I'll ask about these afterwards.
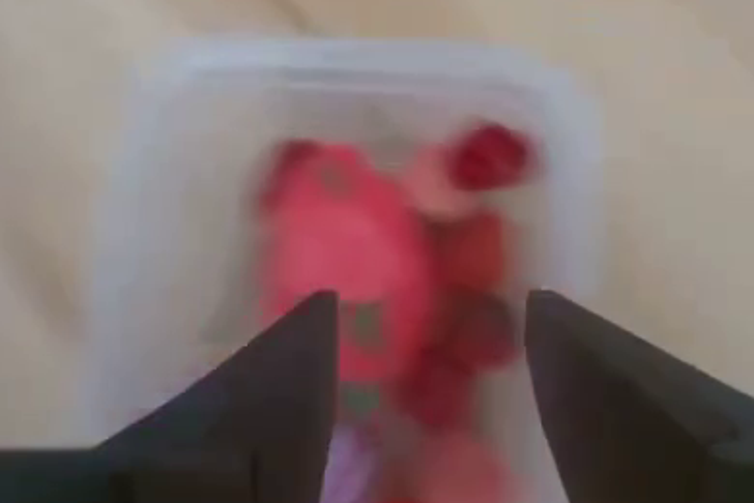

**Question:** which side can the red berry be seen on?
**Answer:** right

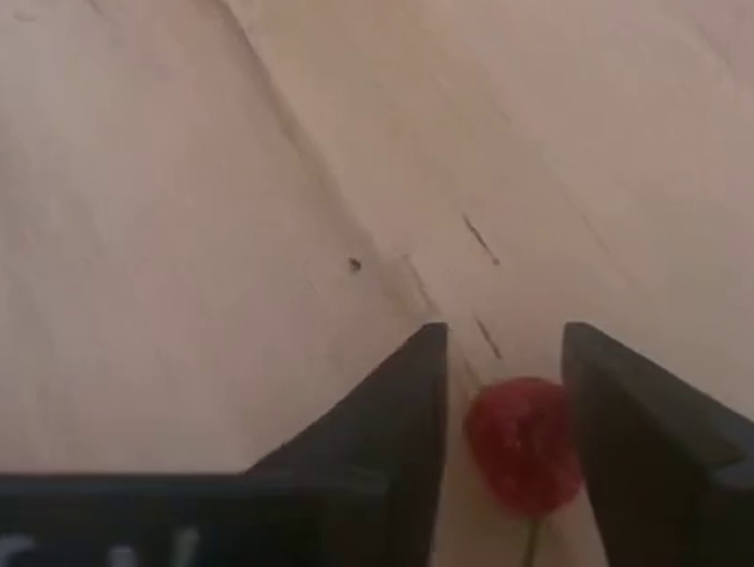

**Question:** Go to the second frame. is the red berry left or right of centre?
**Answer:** right

